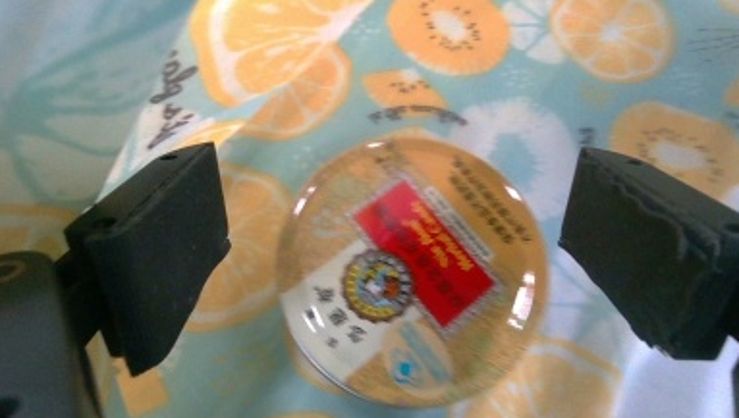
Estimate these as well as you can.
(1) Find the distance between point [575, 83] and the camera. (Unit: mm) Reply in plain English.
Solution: 158mm or so.
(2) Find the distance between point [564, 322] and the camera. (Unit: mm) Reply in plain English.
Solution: 125mm or so.
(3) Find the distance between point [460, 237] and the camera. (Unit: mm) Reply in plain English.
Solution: 110mm or so.
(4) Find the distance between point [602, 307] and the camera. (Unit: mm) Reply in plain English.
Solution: 127mm or so.
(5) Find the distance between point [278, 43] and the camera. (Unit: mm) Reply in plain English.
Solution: 158mm or so.
